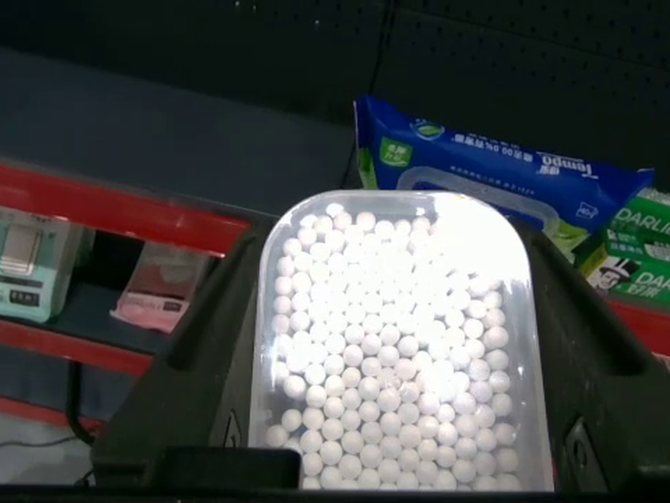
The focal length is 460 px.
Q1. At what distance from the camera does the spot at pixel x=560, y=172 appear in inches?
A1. The spot at pixel x=560, y=172 sits about 11.7 inches away.

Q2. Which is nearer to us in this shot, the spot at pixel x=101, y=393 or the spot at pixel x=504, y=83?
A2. The spot at pixel x=504, y=83, it seems.

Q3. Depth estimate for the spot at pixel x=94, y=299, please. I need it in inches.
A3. The spot at pixel x=94, y=299 sits about 30.1 inches away.

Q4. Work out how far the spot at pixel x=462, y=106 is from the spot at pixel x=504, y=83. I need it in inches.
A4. Around 2.7 inches, point to point.

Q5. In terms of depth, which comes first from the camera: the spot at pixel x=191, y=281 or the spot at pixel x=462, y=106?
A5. Pretty sure it's the spot at pixel x=462, y=106.

